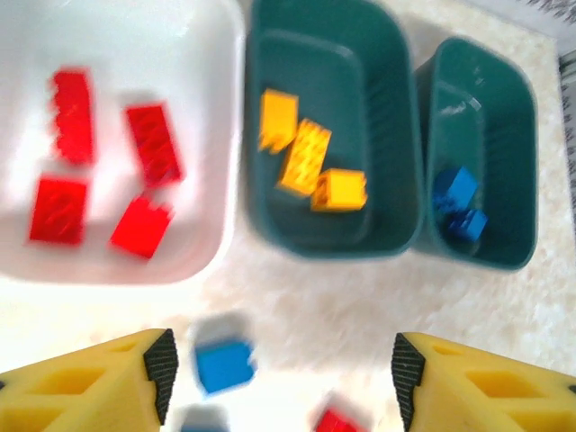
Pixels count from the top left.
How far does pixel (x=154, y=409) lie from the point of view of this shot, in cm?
roughly 8.1 centimeters
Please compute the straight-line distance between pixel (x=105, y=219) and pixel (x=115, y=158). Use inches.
roughly 1.9 inches
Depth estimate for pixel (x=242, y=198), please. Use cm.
roughly 32.3 centimeters
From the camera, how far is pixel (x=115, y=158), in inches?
roughly 11.1 inches
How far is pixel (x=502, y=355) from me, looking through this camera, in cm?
roughly 43.8 centimeters
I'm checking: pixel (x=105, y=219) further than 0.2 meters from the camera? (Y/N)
Y
